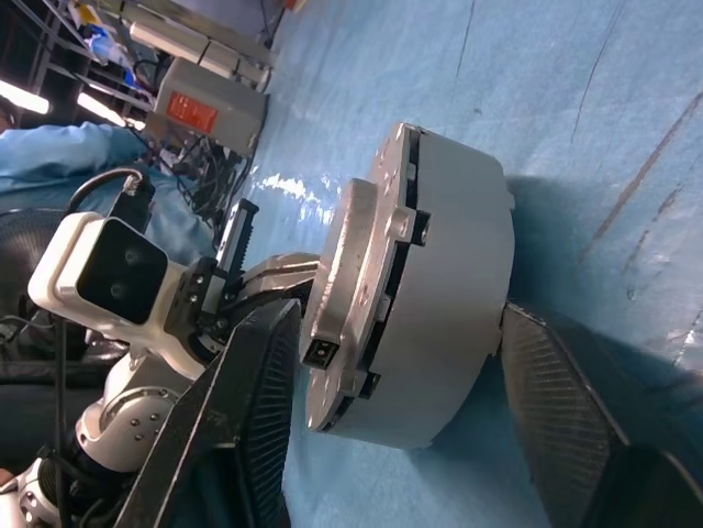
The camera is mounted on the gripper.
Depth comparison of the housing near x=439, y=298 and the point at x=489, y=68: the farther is the point at x=489, y=68.
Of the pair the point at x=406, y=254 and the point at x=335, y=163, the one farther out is the point at x=335, y=163.
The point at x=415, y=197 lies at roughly 10 cm from the camera.
